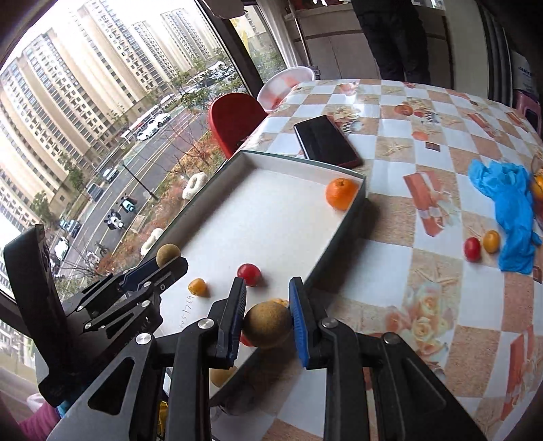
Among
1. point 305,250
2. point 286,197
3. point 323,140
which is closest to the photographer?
point 305,250

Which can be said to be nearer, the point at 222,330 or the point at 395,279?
the point at 222,330

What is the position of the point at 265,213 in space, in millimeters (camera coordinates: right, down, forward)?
(-1, -24, 267)

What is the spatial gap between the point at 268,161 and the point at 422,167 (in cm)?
22.4

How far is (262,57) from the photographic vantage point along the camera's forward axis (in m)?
1.20

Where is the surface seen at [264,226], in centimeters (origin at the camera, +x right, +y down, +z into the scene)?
(-0.2, -0.6, 25.5)

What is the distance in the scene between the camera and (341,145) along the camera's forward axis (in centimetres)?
28.2

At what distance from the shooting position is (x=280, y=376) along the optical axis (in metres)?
0.15

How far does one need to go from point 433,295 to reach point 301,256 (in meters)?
0.14

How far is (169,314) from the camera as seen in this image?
0.758ft

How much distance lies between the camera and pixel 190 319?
218mm

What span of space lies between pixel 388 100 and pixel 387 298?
410mm

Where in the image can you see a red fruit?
(472,248)

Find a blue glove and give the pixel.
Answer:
(508, 204)

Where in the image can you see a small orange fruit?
(490, 241)

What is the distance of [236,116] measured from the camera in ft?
2.83

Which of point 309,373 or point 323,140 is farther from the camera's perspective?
point 323,140

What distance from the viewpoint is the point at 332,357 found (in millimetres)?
60

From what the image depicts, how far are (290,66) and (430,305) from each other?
1718 millimetres

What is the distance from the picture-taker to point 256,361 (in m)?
0.16
